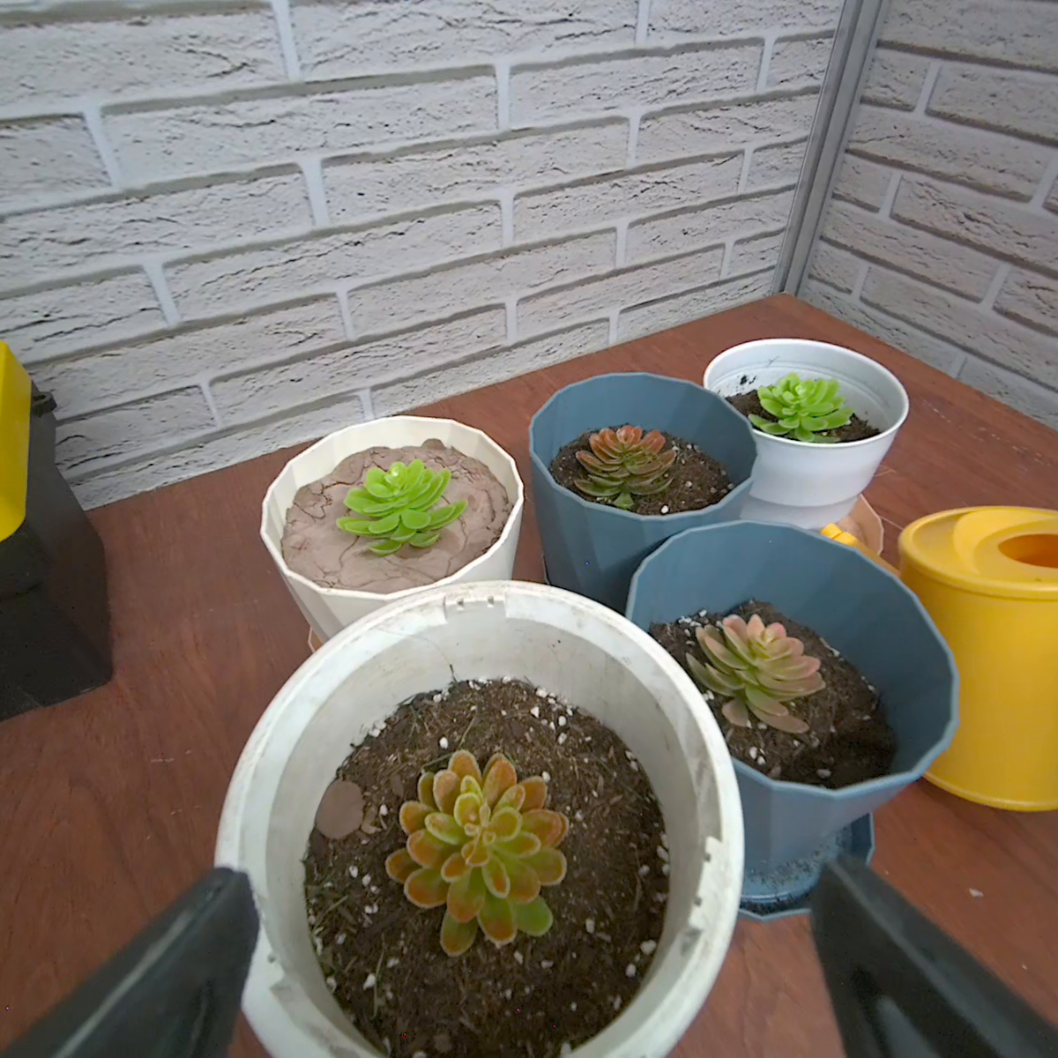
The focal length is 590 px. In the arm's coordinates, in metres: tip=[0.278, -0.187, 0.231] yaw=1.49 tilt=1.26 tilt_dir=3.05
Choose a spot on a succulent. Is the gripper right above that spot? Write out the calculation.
Succulent: pixel (476, 852)
Where the gripper would land: (525, 1033)
Offset right in the picture ~ -0.018 m
Offset up in the picture ~ 0.044 m
Picture right, in the arm's axes = (cos(yaw), sin(yaw)) = (cos(1.49), sin(1.49)) = (0.081, 0.997)
Picture up, in the arm's axes = (-sin(yaw), cos(yaw)) = (-0.997, 0.081)
Move = offset right * picture right + offset up * picture up = -0.018 * (0.081, 0.997) + 0.044 * (-0.997, 0.081) = (-0.045, -0.014) m
New position = tip + move = (0.278, -0.187) + (-0.045, -0.014) = (0.233, -0.201) m
Distance to move = sqrt((-0.045)**2 + (-0.014)**2) = 0.047 m
Lined up (within 0.02 m)? 0.047 >= 0.02, so no
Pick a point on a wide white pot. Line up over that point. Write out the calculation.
Wide white pot: pixel (292, 724)
Where the gripper would land: (525, 1033)
Offset right in the picture ~ -0.087 m
Offset up in the picture ~ 0.079 m
Picture right, in the arm's axes = (cos(yaw), sin(yaw)) = (cos(1.49), sin(1.49)) = (0.081, 0.997)
Picture up, in the arm's axes = (-sin(yaw), cos(yaw)) = (-0.997, 0.081)
Move = offset right * picture right + offset up * picture up = -0.087 * (0.081, 0.997) + 0.079 * (-0.997, 0.081) = (-0.086, -0.080) m
New position = tip + move = (0.278, -0.187) + (-0.086, -0.080) = (0.192, -0.267) m
Distance to move = sqrt((-0.086)**2 + (-0.080)**2) = 0.117 m
Lined up to begin with (within 0.02 m)? 0.117 >= 0.02, so no
